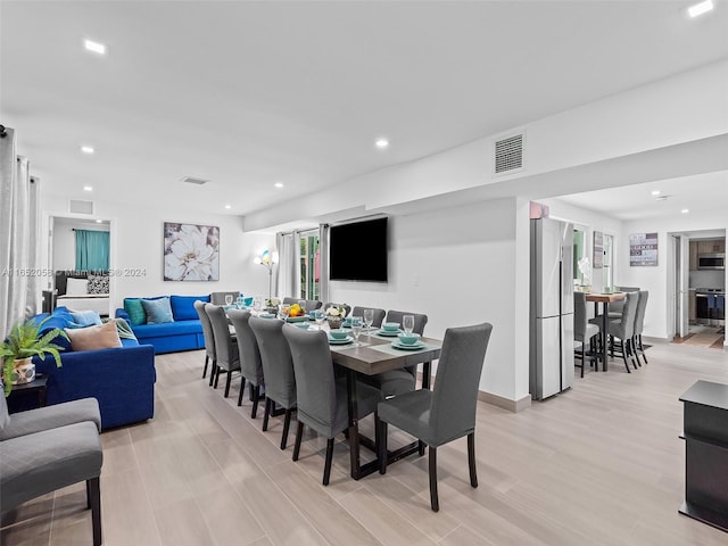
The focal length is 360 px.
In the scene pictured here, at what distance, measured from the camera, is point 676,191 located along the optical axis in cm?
510

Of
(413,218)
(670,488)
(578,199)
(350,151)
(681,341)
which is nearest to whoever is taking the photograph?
(670,488)

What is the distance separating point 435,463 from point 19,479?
1964 millimetres

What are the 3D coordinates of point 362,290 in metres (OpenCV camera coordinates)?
(-0.03, 0.27, 5.55)

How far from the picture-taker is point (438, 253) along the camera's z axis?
4.39 metres

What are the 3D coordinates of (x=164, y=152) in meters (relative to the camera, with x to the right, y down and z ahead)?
(-2.07, -1.24, 3.75)

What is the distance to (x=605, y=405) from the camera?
12.2 ft

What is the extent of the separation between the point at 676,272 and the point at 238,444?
8.94 metres

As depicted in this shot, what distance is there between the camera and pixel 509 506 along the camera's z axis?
209 centimetres

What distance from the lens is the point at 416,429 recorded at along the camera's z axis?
2119 millimetres

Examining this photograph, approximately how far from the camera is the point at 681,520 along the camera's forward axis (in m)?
1.98

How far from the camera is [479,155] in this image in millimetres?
3281

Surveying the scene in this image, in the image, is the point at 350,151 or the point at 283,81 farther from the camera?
the point at 350,151

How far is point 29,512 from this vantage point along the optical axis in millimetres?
2053

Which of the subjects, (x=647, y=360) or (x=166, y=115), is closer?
(x=166, y=115)

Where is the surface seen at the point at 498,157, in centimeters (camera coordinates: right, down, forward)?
(116, -100, 312)

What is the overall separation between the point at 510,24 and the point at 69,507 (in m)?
3.58

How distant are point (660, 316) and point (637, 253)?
4.49 ft

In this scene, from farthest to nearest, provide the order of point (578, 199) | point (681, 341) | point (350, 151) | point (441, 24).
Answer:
point (681, 341), point (578, 199), point (350, 151), point (441, 24)

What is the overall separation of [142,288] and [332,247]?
12.2 feet

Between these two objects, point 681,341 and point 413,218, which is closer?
point 413,218

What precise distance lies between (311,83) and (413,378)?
245cm

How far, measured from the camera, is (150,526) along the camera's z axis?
6.36 feet
